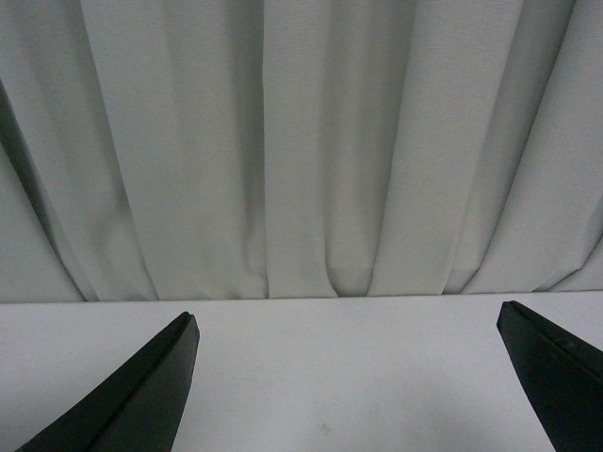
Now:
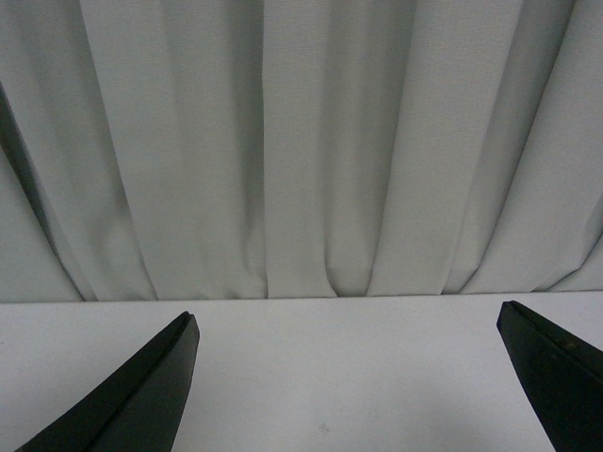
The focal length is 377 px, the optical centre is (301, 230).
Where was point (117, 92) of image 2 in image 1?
[118, 92]
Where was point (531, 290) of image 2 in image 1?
[532, 290]
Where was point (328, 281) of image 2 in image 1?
[329, 281]
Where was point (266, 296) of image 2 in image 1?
[267, 296]
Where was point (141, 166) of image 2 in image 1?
[142, 166]
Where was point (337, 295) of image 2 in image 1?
[338, 295]
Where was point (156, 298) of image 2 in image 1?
[157, 298]
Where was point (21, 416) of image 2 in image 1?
[22, 416]
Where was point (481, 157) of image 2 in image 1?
[482, 157]
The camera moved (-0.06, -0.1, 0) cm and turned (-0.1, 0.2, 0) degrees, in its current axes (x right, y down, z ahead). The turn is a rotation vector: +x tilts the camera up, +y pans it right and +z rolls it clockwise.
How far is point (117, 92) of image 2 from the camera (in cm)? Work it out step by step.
Same point in image 1: (118, 92)
Lens distortion: small
With the camera's turn undone = (118, 92) rotated by (0.1, -0.2, 0) degrees = (116, 91)
Parallax in x = 116 − 117 = -1 px, too small to triangulate
Depth by eye ≈ 31.9 cm
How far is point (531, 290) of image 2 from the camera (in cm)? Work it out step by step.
Same point in image 1: (532, 290)
Lens distortion: small
With the camera's turn undone = (532, 290) rotated by (0.1, -0.2, 0) degrees = (530, 289)
Parallax in x = 530 − 531 = -1 px, too small to triangulate
Depth by eye ≈ 48.3 cm
